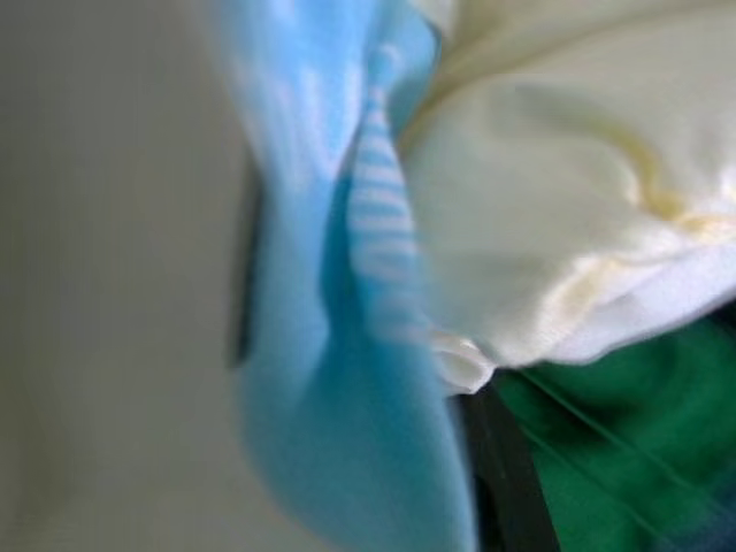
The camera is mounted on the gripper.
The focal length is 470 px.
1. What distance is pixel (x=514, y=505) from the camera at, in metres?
0.067
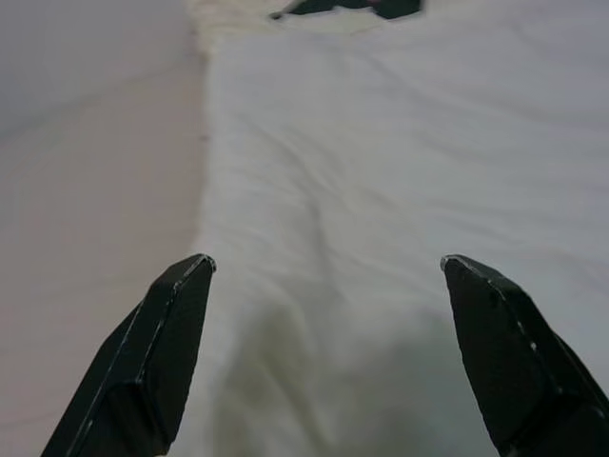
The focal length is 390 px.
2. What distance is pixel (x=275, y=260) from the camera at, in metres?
0.215
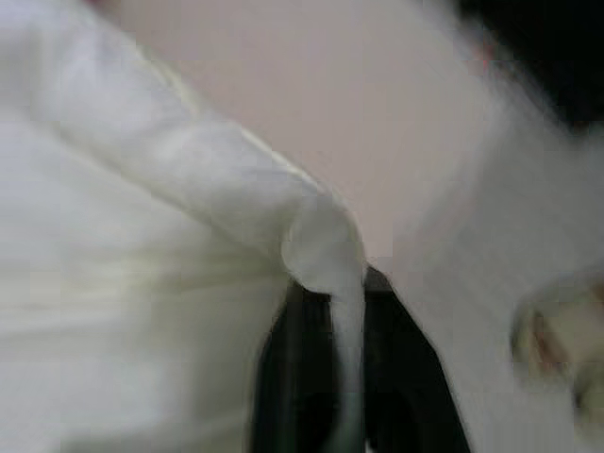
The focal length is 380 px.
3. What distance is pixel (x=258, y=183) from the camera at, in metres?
0.091
